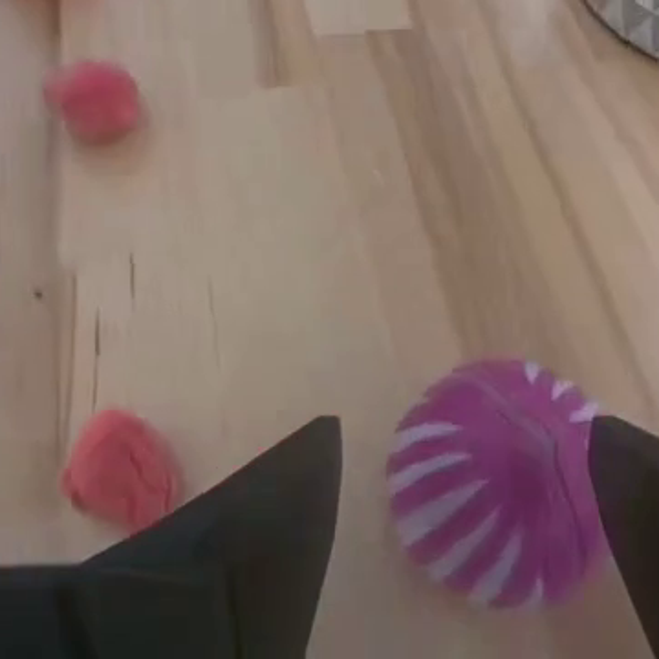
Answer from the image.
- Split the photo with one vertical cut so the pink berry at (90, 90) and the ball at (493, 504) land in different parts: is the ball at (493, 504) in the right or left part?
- right
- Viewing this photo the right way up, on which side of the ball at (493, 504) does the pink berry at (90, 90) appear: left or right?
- left
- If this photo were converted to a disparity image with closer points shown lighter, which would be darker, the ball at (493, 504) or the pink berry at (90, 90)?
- the pink berry
